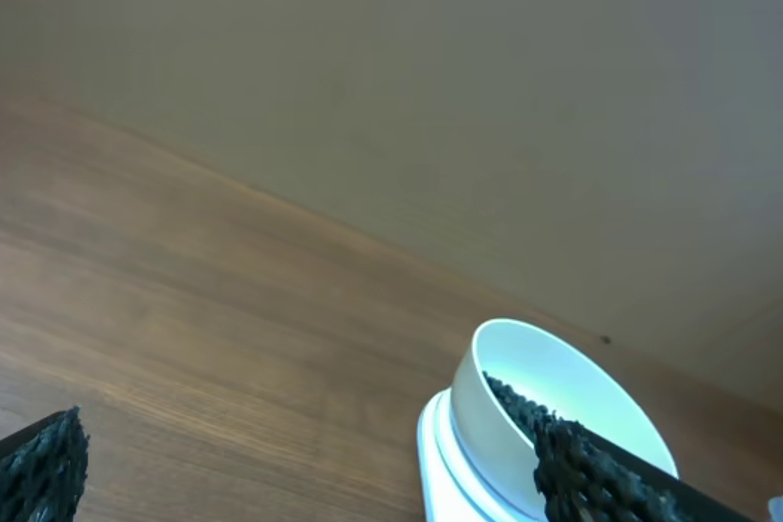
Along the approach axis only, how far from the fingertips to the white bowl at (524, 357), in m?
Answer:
0.280 meters
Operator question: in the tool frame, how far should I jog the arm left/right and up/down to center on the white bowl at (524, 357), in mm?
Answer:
right: 179 millimeters, down: 186 millimeters
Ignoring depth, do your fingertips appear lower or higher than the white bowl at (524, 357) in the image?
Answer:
lower
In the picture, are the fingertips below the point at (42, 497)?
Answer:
no
